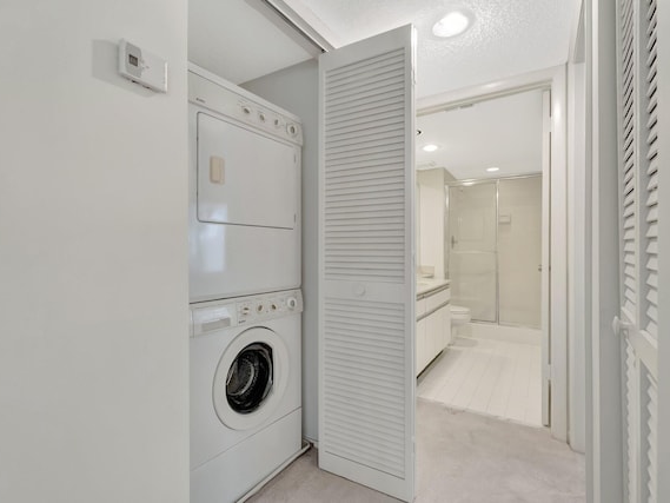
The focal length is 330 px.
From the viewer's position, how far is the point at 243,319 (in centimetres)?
148

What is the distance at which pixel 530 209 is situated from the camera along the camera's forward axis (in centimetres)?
445

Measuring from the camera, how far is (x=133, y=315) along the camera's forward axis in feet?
2.84

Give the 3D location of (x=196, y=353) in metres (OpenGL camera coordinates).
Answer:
(-0.56, -0.41, -1.30)

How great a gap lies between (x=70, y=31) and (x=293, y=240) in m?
1.23

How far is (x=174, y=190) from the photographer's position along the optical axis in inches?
38.1

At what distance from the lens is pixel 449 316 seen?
145 inches

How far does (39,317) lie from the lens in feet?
2.30

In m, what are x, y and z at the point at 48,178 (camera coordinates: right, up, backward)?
(-0.64, 0.16, -0.71)

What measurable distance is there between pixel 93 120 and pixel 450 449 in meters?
2.21

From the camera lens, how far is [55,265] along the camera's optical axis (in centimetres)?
72

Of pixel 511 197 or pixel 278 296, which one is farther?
pixel 511 197

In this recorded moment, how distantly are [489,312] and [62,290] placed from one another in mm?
4756

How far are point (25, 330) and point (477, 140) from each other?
352 cm

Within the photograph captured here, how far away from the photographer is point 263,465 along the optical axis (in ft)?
5.21

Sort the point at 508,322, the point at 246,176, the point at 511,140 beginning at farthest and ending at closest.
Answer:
the point at 508,322, the point at 511,140, the point at 246,176

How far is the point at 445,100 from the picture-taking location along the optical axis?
232 centimetres

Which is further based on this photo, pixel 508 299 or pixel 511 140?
pixel 508 299

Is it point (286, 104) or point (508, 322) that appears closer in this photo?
point (286, 104)

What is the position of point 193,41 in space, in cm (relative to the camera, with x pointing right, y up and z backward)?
(-75, 111, -171)

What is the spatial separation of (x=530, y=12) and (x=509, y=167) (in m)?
2.94

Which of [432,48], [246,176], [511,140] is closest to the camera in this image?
[246,176]

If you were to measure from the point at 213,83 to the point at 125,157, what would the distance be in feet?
2.33
